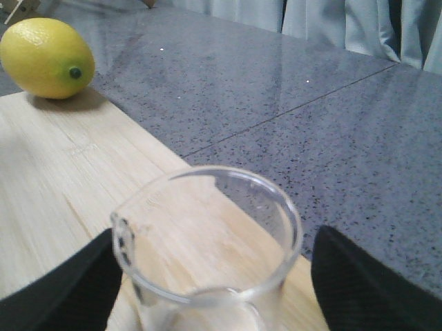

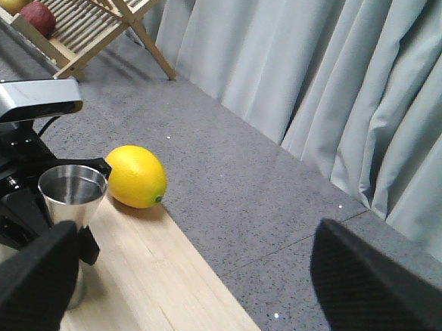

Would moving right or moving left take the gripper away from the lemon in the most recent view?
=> right
